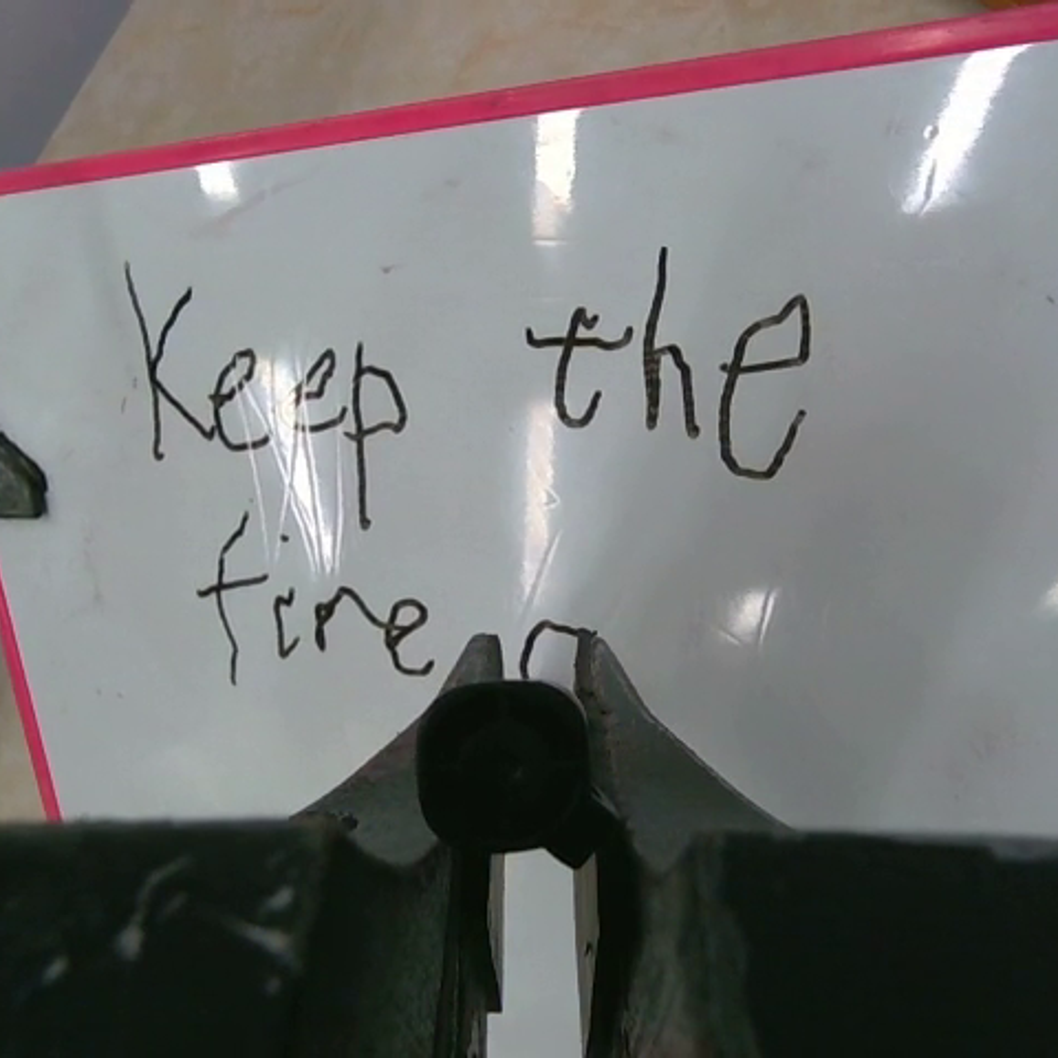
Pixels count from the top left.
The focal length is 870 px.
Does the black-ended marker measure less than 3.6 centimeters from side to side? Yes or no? Yes.
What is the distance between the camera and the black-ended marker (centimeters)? The camera is 8.1 centimeters from the black-ended marker.
